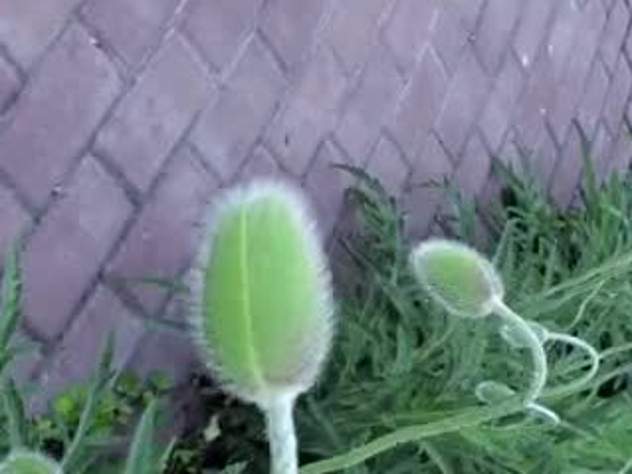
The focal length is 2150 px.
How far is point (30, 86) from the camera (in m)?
2.070
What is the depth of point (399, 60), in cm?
266.7
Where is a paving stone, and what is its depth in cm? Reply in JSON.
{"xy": [56, 116], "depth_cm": 210.2}
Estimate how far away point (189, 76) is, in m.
2.277
